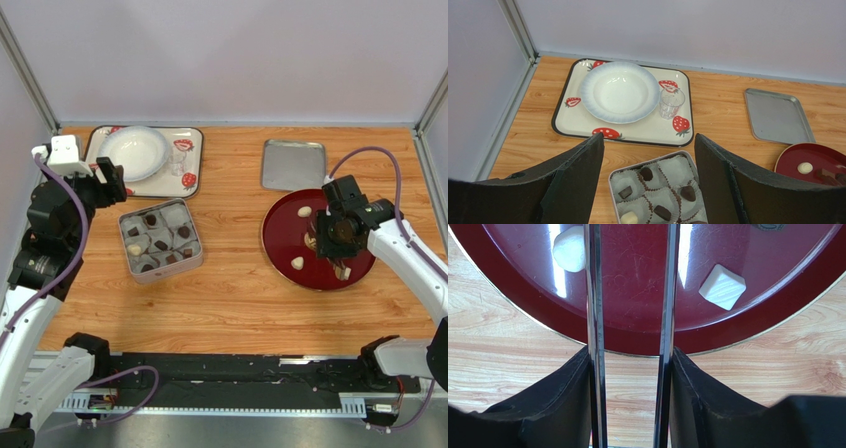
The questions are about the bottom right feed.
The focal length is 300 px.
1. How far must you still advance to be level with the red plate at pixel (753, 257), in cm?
The red plate at pixel (753, 257) is 9.5 cm ahead.
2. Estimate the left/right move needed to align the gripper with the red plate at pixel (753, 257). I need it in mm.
My estimate is 94 mm to the right.
